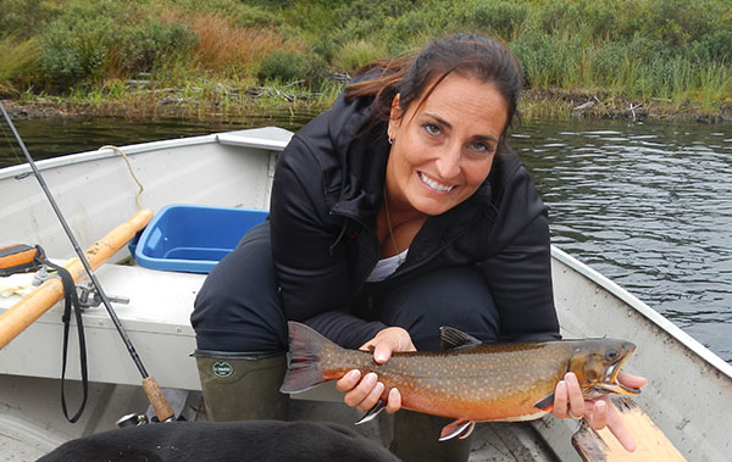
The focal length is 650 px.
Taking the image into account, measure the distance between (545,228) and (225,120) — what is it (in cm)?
1292

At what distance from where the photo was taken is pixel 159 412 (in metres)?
2.43

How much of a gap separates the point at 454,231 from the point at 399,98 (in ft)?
1.65

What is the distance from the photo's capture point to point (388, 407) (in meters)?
2.04

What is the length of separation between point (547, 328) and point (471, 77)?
0.95m

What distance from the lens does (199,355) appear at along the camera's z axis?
2275 millimetres

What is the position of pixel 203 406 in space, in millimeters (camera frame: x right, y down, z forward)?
(-756, 815, 3006)

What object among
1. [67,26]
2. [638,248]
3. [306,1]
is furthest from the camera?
[306,1]

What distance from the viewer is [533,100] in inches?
689

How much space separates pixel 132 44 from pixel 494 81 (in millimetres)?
17558

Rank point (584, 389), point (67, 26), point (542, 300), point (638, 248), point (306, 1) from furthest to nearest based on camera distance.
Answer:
point (306, 1), point (67, 26), point (638, 248), point (542, 300), point (584, 389)

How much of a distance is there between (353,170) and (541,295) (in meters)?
0.80

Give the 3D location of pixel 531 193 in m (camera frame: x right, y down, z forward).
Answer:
(0.60, -0.14, 2.34)

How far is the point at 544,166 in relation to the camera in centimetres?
1072

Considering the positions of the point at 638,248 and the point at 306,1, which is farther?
the point at 306,1

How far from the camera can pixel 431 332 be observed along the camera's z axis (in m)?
2.32

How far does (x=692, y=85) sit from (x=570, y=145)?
23.8ft

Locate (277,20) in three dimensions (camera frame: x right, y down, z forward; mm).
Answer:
(-4006, -9559, 29344)

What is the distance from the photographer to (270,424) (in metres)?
1.35

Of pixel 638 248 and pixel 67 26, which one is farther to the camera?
pixel 67 26

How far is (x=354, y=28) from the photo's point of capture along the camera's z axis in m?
27.8

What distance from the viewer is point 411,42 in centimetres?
2319

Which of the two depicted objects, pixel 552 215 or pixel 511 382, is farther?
pixel 552 215
